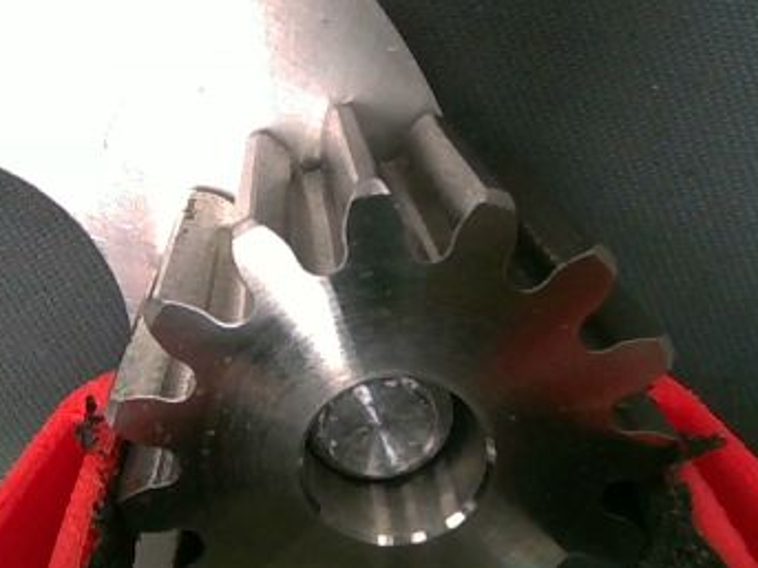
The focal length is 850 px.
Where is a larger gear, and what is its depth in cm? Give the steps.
Location: (381, 434)
Edges: (170, 252), (560, 561)
Size in pixels = √((560 − 170)² + (561 − 252)²) = 498 px
Real size ≈ 4.5 cm
Distance from the camera = focal length × real size ÷ size in pixels = 850 × 4.5 ÷ 498 = 7.7 cm
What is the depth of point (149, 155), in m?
0.10
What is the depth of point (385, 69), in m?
0.10
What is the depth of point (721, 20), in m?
0.10
